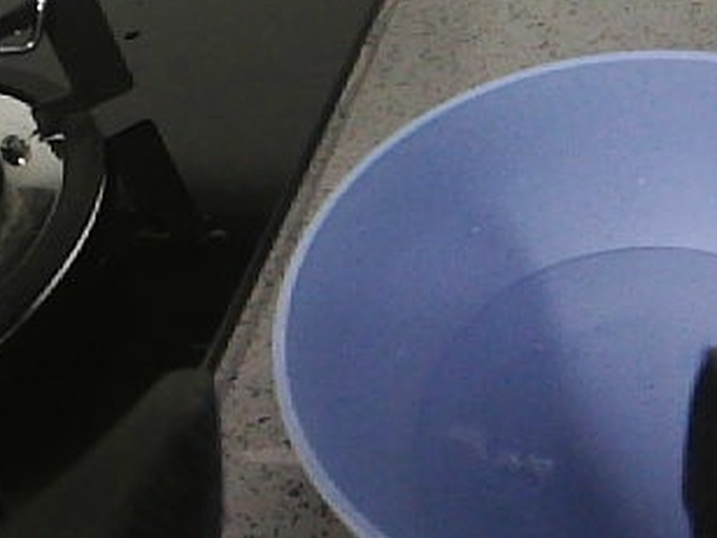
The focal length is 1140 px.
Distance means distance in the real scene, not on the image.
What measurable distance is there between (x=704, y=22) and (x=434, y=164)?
0.165 meters

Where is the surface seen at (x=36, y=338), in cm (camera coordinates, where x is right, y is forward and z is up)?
(-9.7, 36.3, -2.0)

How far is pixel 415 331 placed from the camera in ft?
0.968

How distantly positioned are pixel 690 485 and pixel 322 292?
0.499ft

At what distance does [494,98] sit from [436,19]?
0.162 metres

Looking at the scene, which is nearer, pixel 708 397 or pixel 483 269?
pixel 708 397

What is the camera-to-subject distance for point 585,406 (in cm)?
29.1

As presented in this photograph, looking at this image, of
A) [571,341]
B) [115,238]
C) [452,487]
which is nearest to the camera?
[452,487]

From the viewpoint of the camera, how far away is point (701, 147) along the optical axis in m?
0.286

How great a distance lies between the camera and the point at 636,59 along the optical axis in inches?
10.97

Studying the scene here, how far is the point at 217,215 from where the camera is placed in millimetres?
382

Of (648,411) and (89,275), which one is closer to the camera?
(648,411)

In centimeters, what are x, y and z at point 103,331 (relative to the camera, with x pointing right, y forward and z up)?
(-7.7, 35.9, -1.8)

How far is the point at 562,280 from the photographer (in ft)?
1.017

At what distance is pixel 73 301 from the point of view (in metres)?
0.370

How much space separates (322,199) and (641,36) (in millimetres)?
131

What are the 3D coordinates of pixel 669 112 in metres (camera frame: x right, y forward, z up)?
(0.080, 0.284, 0.040)

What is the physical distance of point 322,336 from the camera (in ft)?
0.853

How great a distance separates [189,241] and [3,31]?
0.095 meters

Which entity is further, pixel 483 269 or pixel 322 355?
pixel 483 269

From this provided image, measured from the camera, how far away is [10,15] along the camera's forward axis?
38.6 cm

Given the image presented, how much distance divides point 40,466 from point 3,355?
46 millimetres

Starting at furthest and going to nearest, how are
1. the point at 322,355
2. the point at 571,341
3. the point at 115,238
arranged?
the point at 115,238, the point at 571,341, the point at 322,355
